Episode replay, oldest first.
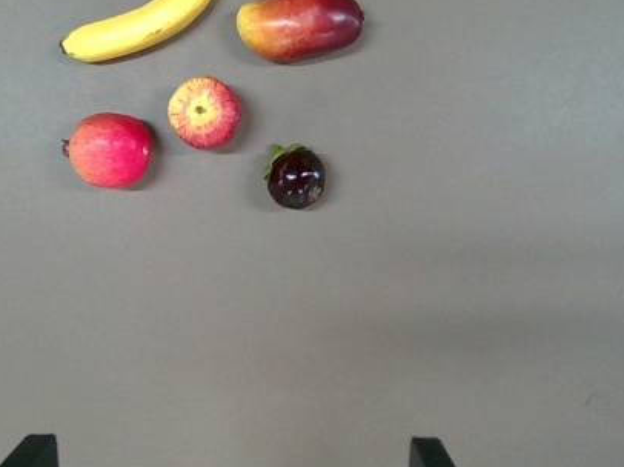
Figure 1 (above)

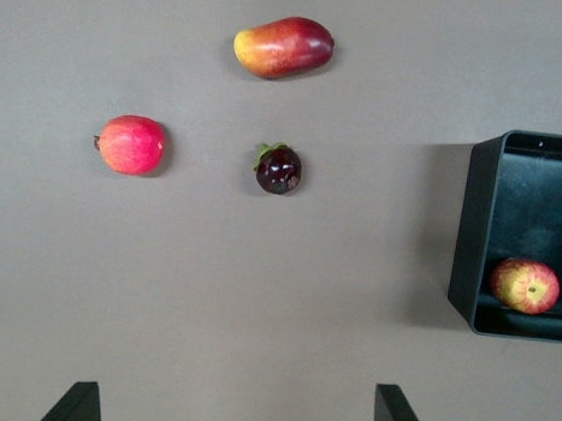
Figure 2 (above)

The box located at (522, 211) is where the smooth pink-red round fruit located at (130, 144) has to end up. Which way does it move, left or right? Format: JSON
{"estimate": "right"}

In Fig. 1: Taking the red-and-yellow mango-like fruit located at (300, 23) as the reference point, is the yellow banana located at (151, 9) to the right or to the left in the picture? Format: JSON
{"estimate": "left"}

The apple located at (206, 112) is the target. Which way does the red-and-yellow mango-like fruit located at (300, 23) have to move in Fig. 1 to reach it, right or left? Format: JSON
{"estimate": "left"}

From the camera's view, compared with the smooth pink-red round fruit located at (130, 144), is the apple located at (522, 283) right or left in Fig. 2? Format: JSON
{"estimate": "right"}

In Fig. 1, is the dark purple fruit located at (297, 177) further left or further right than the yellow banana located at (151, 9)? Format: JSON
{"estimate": "right"}

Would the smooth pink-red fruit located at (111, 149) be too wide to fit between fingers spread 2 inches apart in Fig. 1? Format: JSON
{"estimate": true}

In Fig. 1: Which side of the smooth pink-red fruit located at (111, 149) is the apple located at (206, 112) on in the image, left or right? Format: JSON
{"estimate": "right"}

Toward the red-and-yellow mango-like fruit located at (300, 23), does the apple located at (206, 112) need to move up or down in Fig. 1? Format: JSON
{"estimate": "up"}

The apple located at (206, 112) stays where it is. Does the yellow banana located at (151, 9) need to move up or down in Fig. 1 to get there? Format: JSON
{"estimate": "down"}

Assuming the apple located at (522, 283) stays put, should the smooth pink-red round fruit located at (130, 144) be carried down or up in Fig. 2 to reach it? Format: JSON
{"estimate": "down"}

